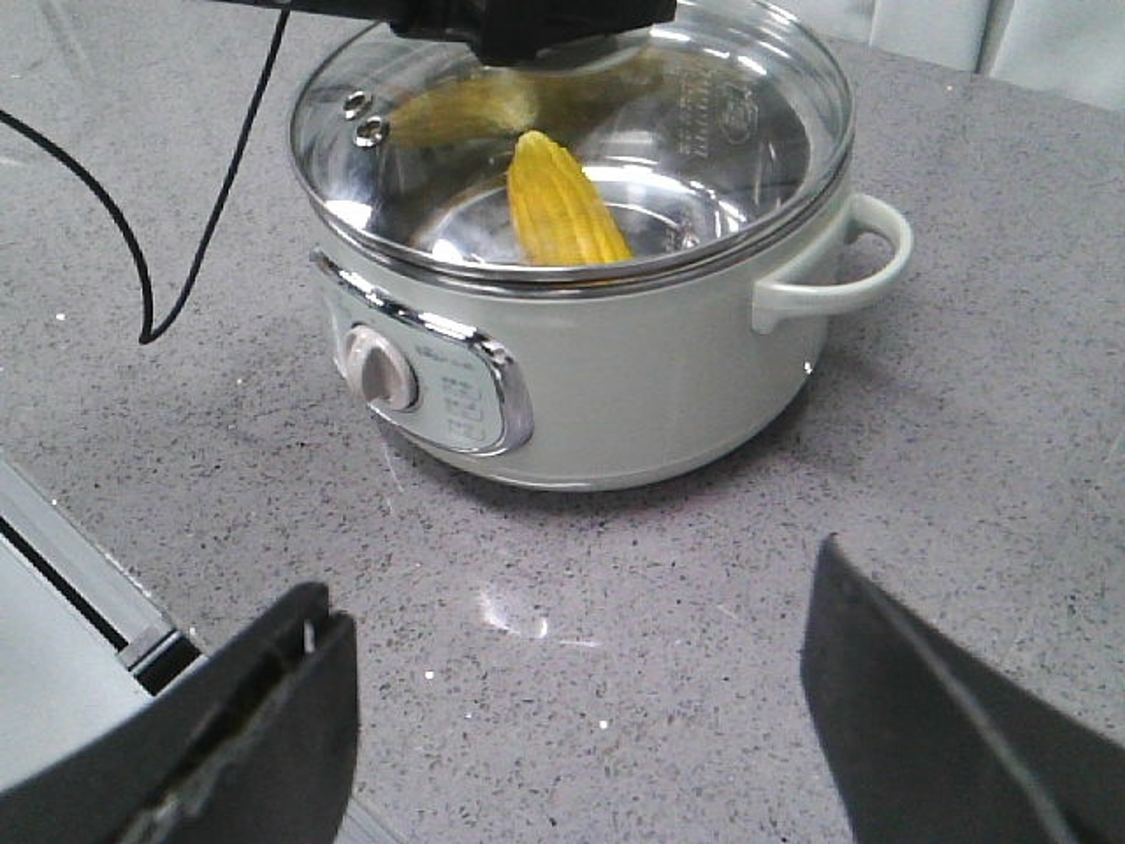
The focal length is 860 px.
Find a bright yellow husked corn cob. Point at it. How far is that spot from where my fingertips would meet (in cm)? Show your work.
Where the fingertips would meet: pixel (578, 639), depth ~ 11.7 cm
Bright yellow husked corn cob: pixel (565, 224), depth ~ 40.5 cm
Forward = object depth - fingertip depth = 40.5 - 11.7 = 28.8 cm
Right of the fingertips ~ 0.1 cm
Down from the fingertips ~ -11.5 cm
Total distance = sqrt(forward**2 + right**2 + down**2) = sqrt(28.8**2 + 0.1**2 + (-11.5)**2) = 31.0 cm
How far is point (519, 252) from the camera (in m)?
0.422
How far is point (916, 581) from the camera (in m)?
0.372
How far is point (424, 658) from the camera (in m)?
0.362
